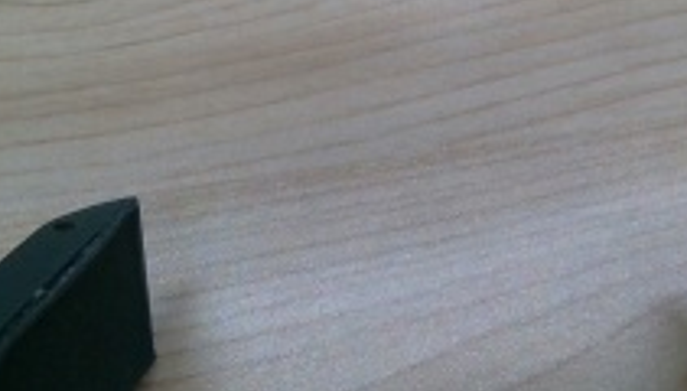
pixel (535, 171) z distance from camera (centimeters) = 11.5
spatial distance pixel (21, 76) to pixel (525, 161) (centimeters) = 9.0
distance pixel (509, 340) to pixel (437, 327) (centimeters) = 1.1
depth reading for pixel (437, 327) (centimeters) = 10.3
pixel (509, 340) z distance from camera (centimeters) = 10.2
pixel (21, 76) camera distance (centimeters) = 12.8
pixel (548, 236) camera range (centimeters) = 10.9
